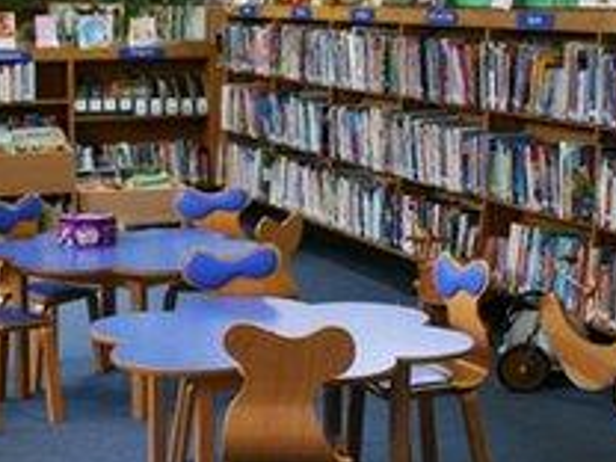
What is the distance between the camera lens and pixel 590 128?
24.5ft

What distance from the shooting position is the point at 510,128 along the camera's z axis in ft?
27.3

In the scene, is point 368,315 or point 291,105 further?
point 291,105

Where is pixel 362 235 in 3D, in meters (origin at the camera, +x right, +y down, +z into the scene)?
(0.33, 0.03, 9.62)

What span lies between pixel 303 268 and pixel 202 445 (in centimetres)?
536

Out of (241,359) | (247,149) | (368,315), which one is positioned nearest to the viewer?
(241,359)

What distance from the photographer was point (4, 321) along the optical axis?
256 inches

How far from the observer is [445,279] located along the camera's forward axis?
5.83 m

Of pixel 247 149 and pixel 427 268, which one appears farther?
pixel 247 149

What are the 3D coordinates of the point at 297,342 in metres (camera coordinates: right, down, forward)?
(-0.03, 0.32, 4.62)

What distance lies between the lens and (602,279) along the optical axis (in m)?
7.28

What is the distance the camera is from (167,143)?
1189 cm

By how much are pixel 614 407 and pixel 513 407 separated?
0.43m

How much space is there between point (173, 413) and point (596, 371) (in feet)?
7.15

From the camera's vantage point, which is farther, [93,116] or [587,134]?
[93,116]

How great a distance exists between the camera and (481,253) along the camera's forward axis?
327 inches

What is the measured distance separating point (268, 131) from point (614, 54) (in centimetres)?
414

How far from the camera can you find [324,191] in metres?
10.1

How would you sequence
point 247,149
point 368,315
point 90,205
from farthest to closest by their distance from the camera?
point 247,149
point 90,205
point 368,315

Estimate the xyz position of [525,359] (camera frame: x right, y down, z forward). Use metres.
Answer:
(0.98, 0.58, 7.24)

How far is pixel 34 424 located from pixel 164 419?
1212 millimetres

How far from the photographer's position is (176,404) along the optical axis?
5910mm

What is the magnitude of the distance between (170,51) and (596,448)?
6.04 m
